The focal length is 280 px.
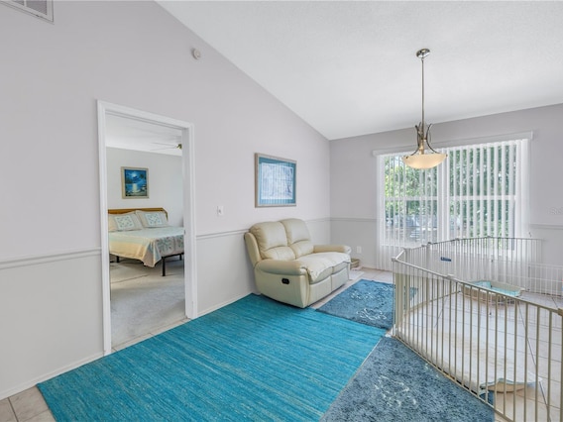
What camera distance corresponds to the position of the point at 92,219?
2.30 meters

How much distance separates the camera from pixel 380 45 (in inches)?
115

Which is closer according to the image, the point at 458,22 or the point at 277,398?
the point at 277,398

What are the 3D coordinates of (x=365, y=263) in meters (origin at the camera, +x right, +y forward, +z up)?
(1.58, 5.47, -1.01)

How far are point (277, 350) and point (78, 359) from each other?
1.62 metres

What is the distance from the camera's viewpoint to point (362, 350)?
2.51 metres

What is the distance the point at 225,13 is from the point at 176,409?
3.38 metres

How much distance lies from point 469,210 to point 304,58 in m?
3.31

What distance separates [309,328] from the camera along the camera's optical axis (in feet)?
9.51

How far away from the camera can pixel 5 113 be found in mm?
1844

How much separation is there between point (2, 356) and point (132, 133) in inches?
152

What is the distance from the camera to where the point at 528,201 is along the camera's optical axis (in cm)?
403

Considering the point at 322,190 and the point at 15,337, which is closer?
the point at 15,337

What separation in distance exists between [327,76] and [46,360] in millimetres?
4001

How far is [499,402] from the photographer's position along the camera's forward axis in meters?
1.93

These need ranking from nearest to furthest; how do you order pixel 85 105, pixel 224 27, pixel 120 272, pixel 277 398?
pixel 277 398, pixel 85 105, pixel 224 27, pixel 120 272

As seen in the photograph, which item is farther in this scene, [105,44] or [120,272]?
[120,272]

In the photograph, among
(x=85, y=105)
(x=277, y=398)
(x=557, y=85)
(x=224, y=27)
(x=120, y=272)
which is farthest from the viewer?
(x=120, y=272)

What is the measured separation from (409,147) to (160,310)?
4524 mm

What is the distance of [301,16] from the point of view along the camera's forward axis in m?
2.68

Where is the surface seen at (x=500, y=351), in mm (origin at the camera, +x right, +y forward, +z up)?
(1902, 2572, -1226)

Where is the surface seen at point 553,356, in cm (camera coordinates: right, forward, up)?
(228, 250, -122)

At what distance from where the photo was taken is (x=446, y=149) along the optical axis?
4.61m
